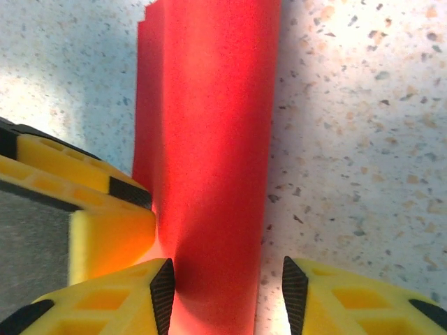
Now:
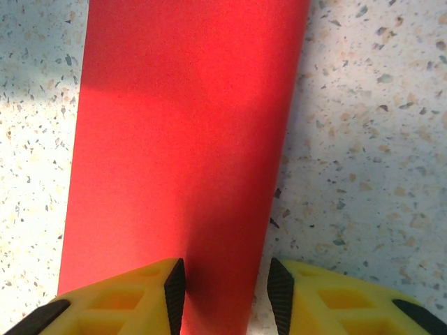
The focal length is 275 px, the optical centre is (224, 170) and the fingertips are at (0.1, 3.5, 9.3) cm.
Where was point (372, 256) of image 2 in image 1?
[394, 244]
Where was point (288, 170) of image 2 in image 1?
[304, 170]
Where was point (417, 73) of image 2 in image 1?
[413, 66]
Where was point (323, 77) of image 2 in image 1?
[325, 83]
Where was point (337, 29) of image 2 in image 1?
[333, 40]
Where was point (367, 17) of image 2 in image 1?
[358, 25]
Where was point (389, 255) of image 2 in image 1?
[411, 243]
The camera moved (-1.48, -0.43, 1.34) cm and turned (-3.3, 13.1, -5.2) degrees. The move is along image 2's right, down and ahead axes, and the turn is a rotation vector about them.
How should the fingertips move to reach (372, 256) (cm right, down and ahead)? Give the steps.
In image 1: (394, 244)
Lens distortion: small
Corrected for the turn = (394, 244) rotated by (3.3, -13.1, 5.2) degrees = (309, 231)
Disparity in x = 309 - 372 = -63 px
Pixels from centre = 309 - 224 = 85 px
Depth = (focal length × move right - pixels from centre × move ahead) / disparity = (275 × (-1.48) - 85 × 1.34) / (-63) = (-407 - 113.9) / (-63) = -520.9 / (-63) = 8.3 cm
Right of the camera = (x - centre x) × depth / focal length = (372 - 224) × 8.3 / 275 = 4.5 cm
Down from the camera = (y - centre y) × depth / focal length = (256 - 170) × 8.3 / 275 = 2.6 cm
Offset = (right, down, depth) - fingertips = (4.5, 2.6, 8.3) - (0.1, 3.5, 9.3) = (4.4, -0.9, -1.0) cm
Would closing now pinch that exact spot? maybe
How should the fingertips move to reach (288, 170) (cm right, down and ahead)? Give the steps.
In image 1: (304, 170)
Lens distortion: small
Corrected for the turn = (304, 170) rotated by (3.3, -13.1, 5.2) degrees = (239, 159)
Disparity in x = 239 - 288 = -49 px
Pixels from centre = 239 - 224 = 15 px
Depth = (focal length × move right - pixels from centre × move ahead) / disparity = (275 × (-1.48) - 15 × 1.34) / (-49) = (-407 - 20.1) / (-49) = -427.1 / (-49) = 8.7 cm
Right of the camera = (x - centre x) × depth / focal length = (288 - 224) × 8.7 / 275 = 2.0 cm
Down from the camera = (y - centre y) × depth / focal length = (170 - 170) × 8.7 / 275 = 0.0 cm
Offset = (right, down, depth) - fingertips = (2.0, 0.0, 8.7) - (0.1, 3.5, 9.3) = (1.9, -3.5, -0.6) cm
Would closing now pinch that exact spot? no
